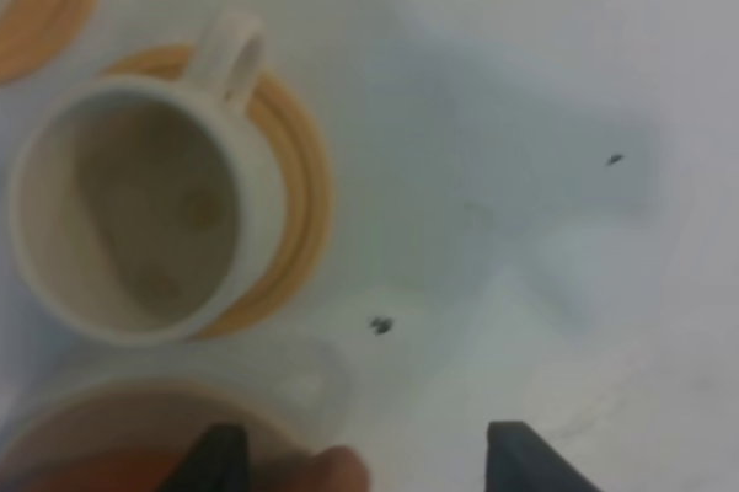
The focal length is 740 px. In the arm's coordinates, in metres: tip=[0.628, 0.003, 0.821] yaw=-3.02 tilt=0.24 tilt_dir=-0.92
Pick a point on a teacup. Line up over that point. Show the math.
Teacup: at (137, 225)
Spot straight below the gripper: (401, 306)
Offset right in the image ≈ -0.072 m
Offset up in the image ≈ 0.023 m
Image right, in the arm's axes = (cos(yaw), sin(yaw)) = (cos(-3.02), sin(-3.02)) = (-0.993, -0.121)
Image up, in the arm's axes = (-sin(yaw), cos(yaw)) = (0.121, -0.993)
Move = offset right × image right + offset up × image up = -0.072 × (-0.993, -0.121) + 0.023 × (0.121, -0.993) = (0.074, -0.014) m
Target = tip + move = (0.628, 0.003) + (0.074, -0.014) = (0.702, -0.011) m
Length of the move = √(0.074² + (-0.014)²) = 0.075 m
Lined up to begin with (within 0.02 m)? 0.075 ≥ 0.02, so no
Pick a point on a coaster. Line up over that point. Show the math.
Coaster: at (303, 199)
Spot straight below the gripper: (401, 306)
Offset right in the image ≈ -0.027 m
Offset up in the image ≈ 0.030 m
Image right, in the arm's axes = (cos(yaw), sin(yaw)) = (cos(-3.02), sin(-3.02)) = (-0.993, -0.121)
Image up, in the arm's axes = (-sin(yaw), cos(yaw)) = (0.121, -0.993)
Move = offset right × image right + offset up × image up = -0.027 × (-0.993, -0.121) + 0.030 × (0.121, -0.993) = (0.030, -0.027) m
Target = tip + move = (0.628, 0.003) + (0.030, -0.027) = (0.658, -0.024) m
Length of the move = √(0.030² + (-0.027)²) = 0.040 m
Lined up to begin with (within 0.02 m)? 0.040 ≥ 0.02, so no
